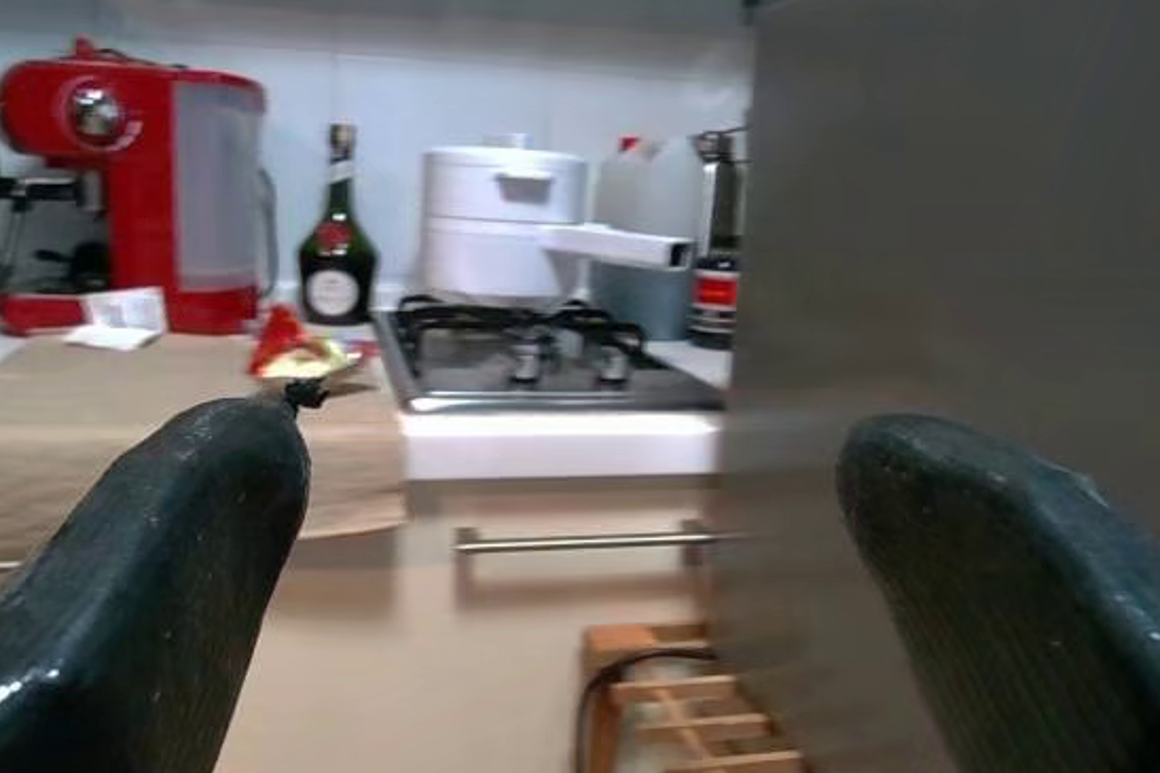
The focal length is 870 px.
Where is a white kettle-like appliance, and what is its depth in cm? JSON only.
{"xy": [506, 231], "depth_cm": 92.0}
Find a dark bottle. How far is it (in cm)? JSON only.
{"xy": [337, 259], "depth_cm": 102.1}
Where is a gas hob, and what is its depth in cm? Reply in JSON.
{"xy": [460, 358], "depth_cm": 81.6}
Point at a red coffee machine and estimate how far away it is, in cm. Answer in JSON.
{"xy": [145, 185], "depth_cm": 87.1}
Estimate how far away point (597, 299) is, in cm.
111.0
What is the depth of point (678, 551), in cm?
69.3
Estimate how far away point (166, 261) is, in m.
0.889
